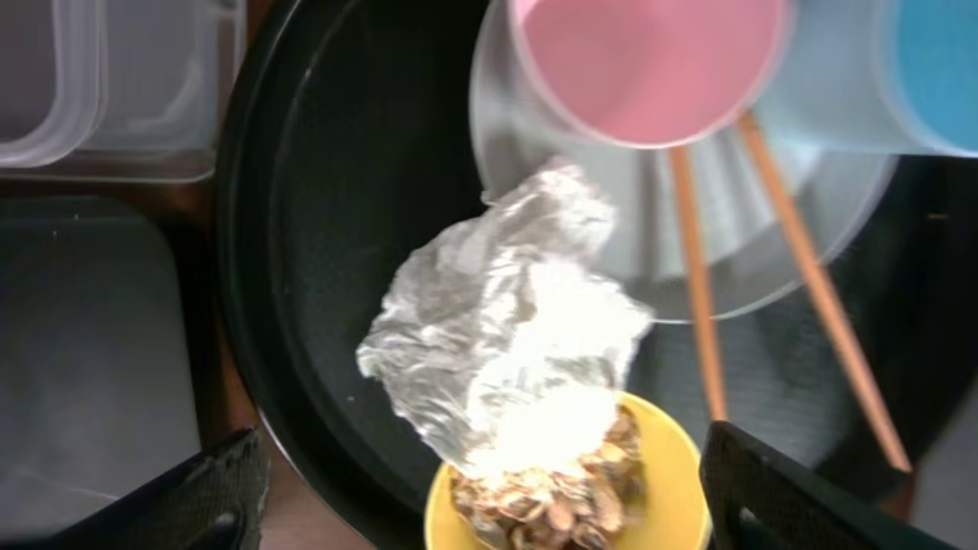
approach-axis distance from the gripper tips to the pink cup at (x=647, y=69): 4 in
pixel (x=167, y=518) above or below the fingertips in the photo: below
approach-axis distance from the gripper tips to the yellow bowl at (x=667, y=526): 3 in
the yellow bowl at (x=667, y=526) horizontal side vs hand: right
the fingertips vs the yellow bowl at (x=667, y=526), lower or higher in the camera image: higher
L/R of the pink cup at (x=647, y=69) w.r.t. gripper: right
